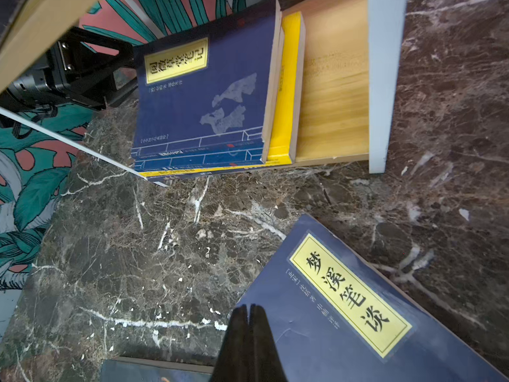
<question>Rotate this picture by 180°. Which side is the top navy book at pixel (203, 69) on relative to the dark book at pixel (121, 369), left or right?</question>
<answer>left</answer>
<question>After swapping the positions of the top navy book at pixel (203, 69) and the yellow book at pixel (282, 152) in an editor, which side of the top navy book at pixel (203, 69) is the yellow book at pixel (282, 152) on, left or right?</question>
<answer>left</answer>
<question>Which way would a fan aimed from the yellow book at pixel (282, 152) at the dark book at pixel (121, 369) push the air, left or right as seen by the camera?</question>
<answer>left</answer>
